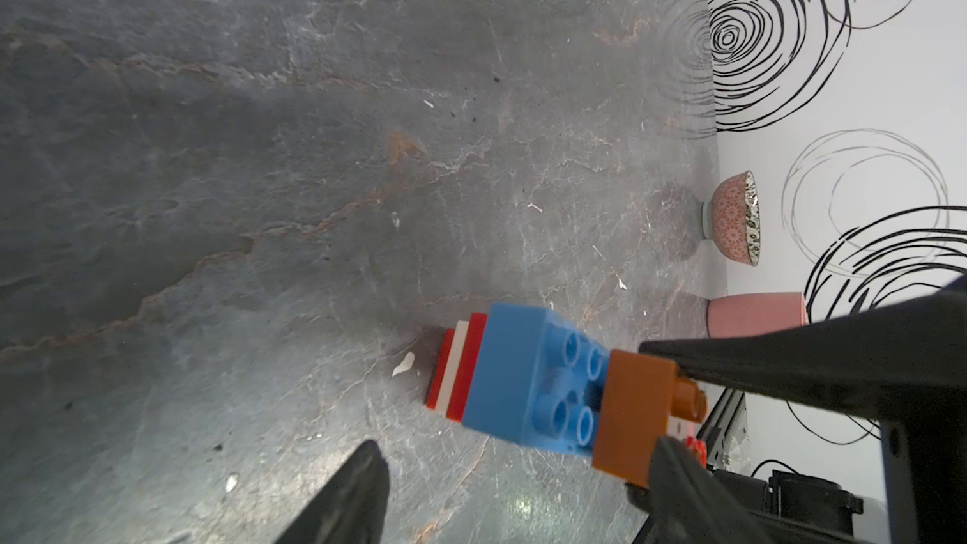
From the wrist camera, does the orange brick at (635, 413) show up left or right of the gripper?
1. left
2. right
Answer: 2. right
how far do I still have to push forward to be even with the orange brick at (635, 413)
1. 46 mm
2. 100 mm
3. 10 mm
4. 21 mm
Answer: 4. 21 mm
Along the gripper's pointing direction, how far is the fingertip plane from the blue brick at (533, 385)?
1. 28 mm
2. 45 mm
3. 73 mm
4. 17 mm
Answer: 4. 17 mm
